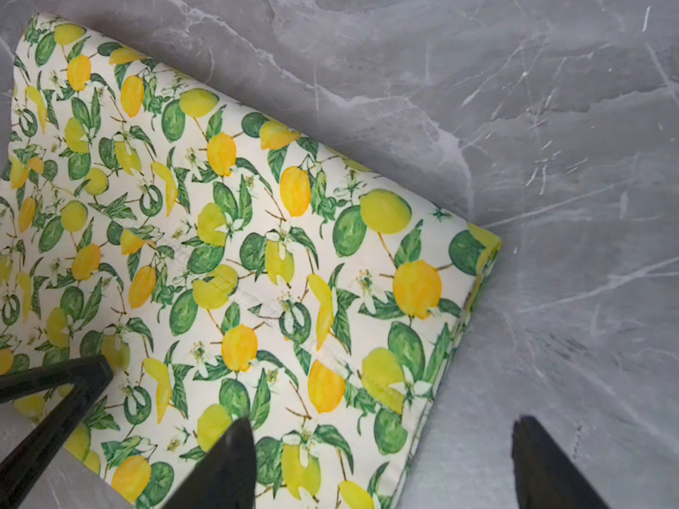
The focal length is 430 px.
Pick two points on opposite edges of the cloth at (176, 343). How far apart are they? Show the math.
Real size ≈ 20.1 cm
Edge pixels: (108, 481), (284, 126)
Size in pixels = √((284 − 108)² + (481 − 126)²) = 396 px
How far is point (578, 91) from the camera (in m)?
0.202
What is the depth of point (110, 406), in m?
0.243
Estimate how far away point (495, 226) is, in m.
0.203
